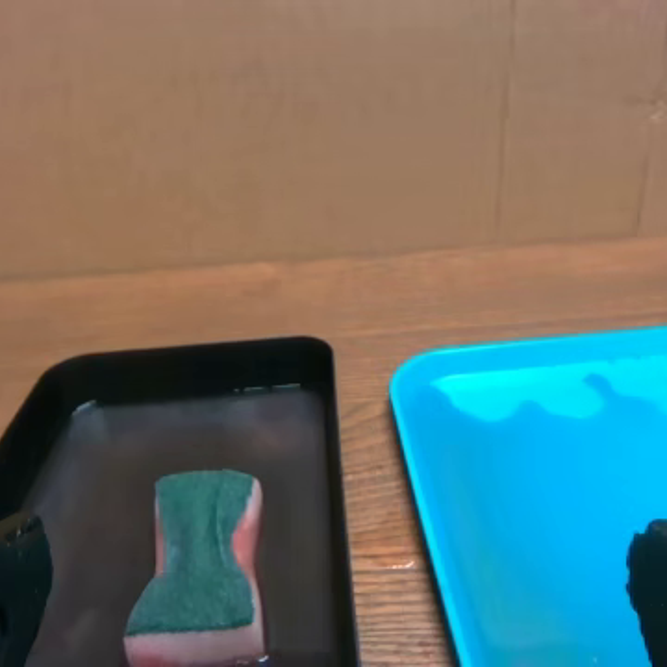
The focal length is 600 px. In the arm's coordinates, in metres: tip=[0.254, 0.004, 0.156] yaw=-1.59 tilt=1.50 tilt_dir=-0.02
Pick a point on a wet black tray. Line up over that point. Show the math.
Wet black tray: pixel (132, 417)
Going straight down, the gripper lands: below the picture
Offset right in the picture ≈ -0.148 m
Offset up in the picture ≈ 0.251 m
Picture right, in the arm's axes = (cos(yaw), sin(yaw)) = (cos(-1.59), sin(-1.59)) = (-0.019, -1.000)
Picture up, in the arm's axes = (-sin(yaw), cos(yaw)) = (1.000, -0.019)
Move = offset right × picture right + offset up × picture up = -0.148 × (-0.019, -1.000) + 0.251 × (1.000, -0.019) = (0.254, 0.143) m
New position = tip + move = (0.254, 0.004) + (0.254, 0.143) = (0.508, 0.147) m
Distance to move = √(0.254² + 0.143²) = 0.291 m
Lined up to begin with (within 0.02 m)? 0.291 ≥ 0.02, so no
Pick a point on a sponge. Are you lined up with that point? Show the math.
Sponge: pixel (195, 623)
Going straight down, the gripper lands: below the picture
Offset right in the picture ≈ -0.067 m
Offset up in the picture ≈ 0.085 m
Picture right, in the arm's axes = (cos(yaw), sin(yaw)) = (cos(-1.59), sin(-1.59)) = (-0.019, -1.000)
Picture up, in the arm's axes = (-sin(yaw), cos(yaw)) = (1.000, -0.019)
Move = offset right × picture right + offset up × picture up = -0.067 × (-0.019, -1.000) + 0.085 × (1.000, -0.019) = (0.086, 0.065) m
New position = tip + move = (0.254, 0.004) + (0.086, 0.065) = (0.340, 0.069) m
Distance to move = √(0.086² + 0.065²) = 0.108 m
Lined up (within 0.02 m)? 0.108 ≥ 0.02, so no
